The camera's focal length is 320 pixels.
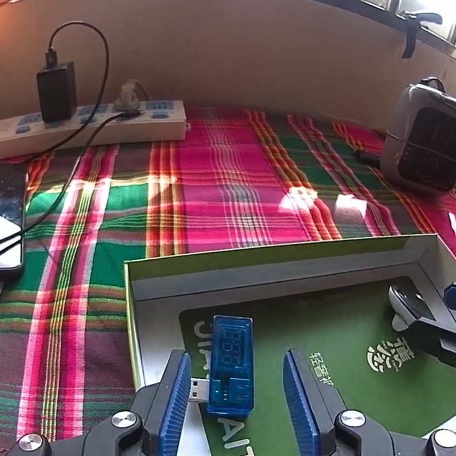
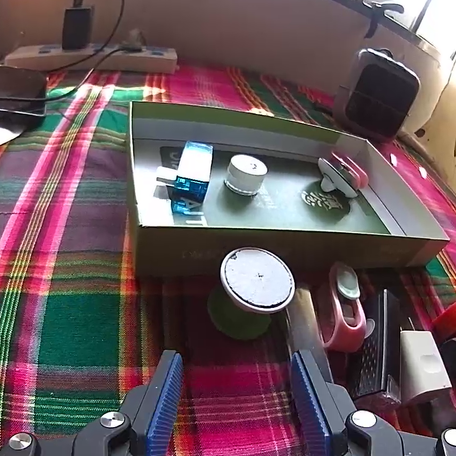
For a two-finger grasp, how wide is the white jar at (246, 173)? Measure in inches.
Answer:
1.1
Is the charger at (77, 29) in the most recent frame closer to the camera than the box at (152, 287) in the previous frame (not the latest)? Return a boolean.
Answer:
false
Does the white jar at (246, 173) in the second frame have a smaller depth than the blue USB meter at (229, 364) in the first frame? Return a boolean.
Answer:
false
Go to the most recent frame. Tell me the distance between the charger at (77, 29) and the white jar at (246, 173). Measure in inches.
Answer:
14.4
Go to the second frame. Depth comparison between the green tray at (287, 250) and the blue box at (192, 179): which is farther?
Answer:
blue box
